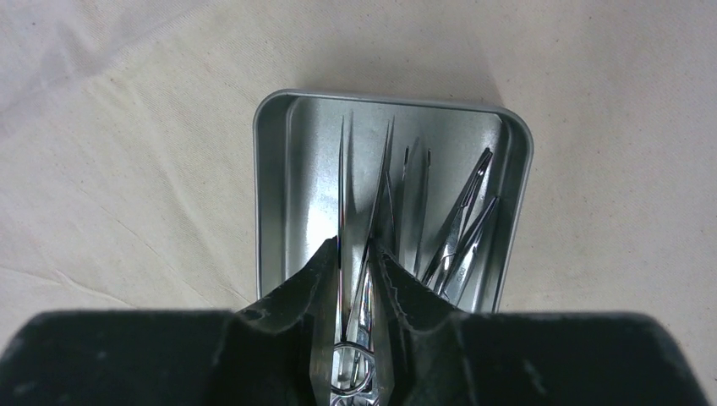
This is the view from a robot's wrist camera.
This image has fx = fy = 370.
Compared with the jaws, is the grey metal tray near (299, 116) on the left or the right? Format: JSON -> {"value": "left"}
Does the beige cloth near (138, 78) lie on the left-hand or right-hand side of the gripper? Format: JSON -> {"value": "left"}
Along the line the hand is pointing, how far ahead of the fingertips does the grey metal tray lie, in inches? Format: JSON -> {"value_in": 1.4}
